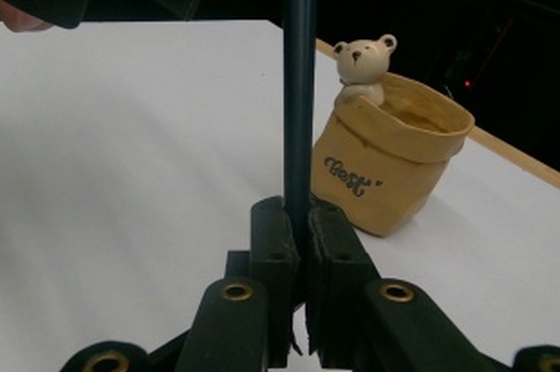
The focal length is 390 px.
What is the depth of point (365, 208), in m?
0.24
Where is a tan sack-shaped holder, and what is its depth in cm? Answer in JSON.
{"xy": [385, 148], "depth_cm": 21.3}
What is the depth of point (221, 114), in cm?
33.3
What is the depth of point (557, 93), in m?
1.40
